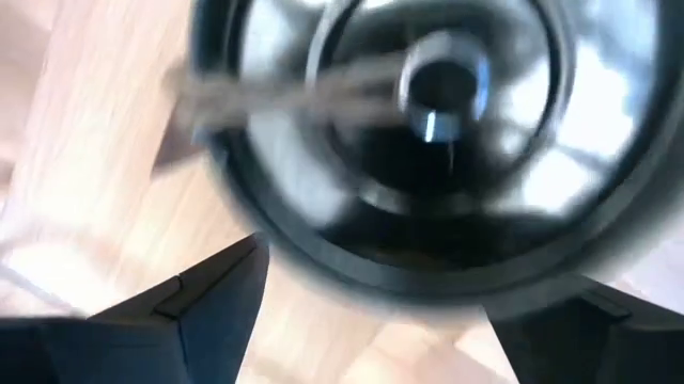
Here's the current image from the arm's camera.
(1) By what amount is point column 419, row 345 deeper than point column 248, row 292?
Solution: approximately 250 millimeters
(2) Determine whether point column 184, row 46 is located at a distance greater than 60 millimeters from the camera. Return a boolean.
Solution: true
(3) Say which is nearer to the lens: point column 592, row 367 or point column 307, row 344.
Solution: point column 592, row 367
